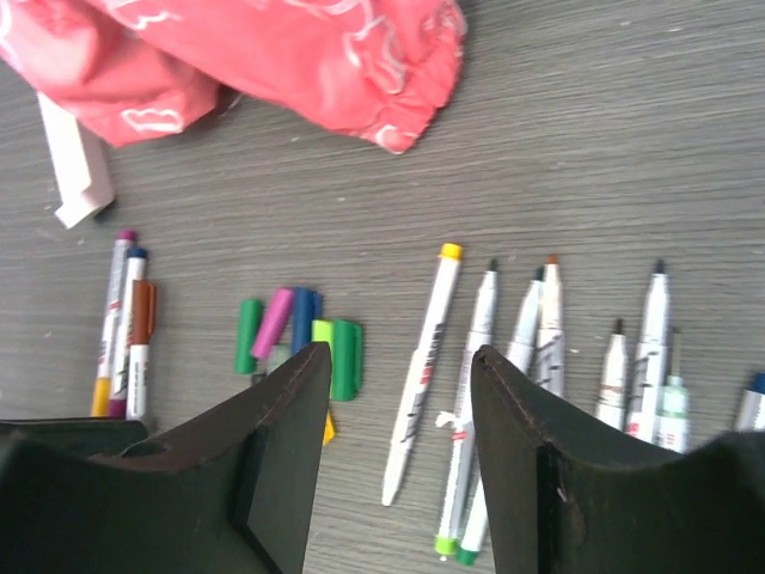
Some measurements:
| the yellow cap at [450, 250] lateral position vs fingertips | right: 0.9 inches |
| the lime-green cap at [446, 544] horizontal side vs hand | right |
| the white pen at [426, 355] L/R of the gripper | right |
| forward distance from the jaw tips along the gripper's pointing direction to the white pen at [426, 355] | 2.1 inches |
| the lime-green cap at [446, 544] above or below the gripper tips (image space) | below |
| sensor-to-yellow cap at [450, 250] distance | 9.7 inches |
